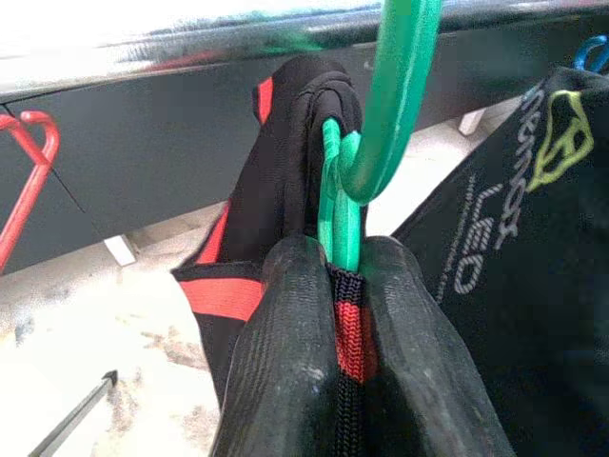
Under 4 in from the camera, the surface at 585,164?
nope

Under 15 in from the camera, the surface at 195,367?
nope

Under 60 in from the camera, the surface at 84,348?
yep

Under 90 in from the camera, the surface at 138,272?
yep

